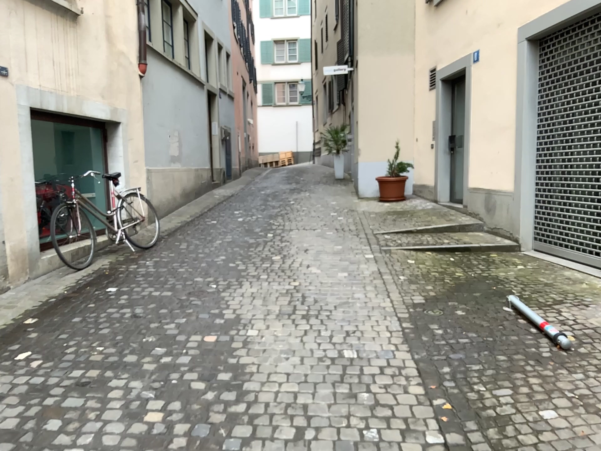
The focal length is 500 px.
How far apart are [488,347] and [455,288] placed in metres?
1.29

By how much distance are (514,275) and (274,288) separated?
2.30 metres

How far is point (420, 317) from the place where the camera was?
372 centimetres

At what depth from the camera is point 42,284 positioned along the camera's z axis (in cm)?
471

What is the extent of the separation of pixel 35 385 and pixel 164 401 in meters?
0.80

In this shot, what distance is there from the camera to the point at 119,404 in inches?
102

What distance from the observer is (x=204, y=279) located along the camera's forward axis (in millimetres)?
4738

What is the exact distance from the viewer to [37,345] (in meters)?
3.33

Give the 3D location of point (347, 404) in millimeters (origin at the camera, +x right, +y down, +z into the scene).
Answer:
(267, 917, 2586)

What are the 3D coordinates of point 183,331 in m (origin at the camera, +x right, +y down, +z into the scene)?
(-0.79, 0.74, 3.53)

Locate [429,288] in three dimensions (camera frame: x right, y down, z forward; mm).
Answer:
(1176, 554, 4406)

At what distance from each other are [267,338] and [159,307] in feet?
3.56

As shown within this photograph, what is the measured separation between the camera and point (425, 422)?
2.41 m

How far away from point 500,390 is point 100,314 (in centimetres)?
286

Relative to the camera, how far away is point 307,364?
3.02 meters

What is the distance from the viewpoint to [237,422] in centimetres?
244

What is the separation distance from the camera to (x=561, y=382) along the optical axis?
8.73 ft
